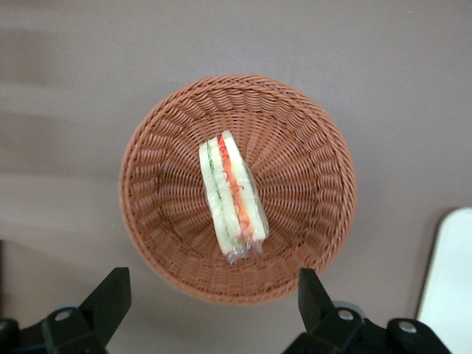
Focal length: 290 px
Q: To centre the basket near [158, 184] in the shot, which way should the camera pan, right or left?
A: left
Q: If this photo were flipped top-to-bottom, on which side of centre would the tray near [449, 281] be: left or right?
A: right
